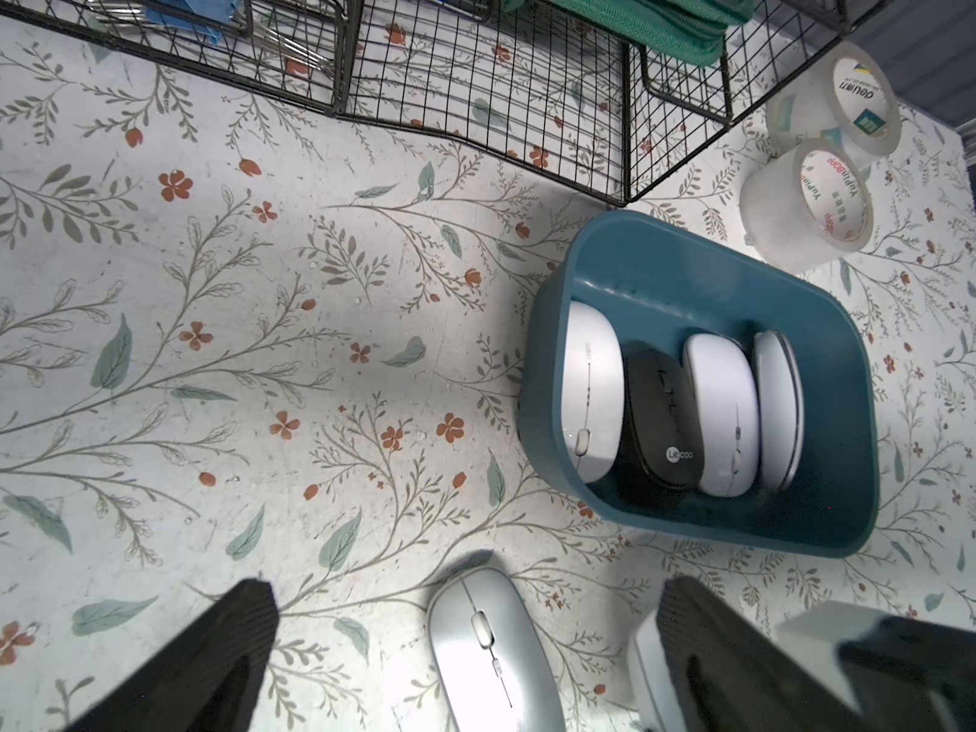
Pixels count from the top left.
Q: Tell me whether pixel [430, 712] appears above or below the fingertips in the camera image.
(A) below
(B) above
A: A
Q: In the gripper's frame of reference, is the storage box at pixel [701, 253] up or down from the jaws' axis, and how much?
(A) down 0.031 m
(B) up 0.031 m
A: B
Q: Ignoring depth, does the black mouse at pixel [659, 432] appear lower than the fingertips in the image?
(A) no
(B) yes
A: A
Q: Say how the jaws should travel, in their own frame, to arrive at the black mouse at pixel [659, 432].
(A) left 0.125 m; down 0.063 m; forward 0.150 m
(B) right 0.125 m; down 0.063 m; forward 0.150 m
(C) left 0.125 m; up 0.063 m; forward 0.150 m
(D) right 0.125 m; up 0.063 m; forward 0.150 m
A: B
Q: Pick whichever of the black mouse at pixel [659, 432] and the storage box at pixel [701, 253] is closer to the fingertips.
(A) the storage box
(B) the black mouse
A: B
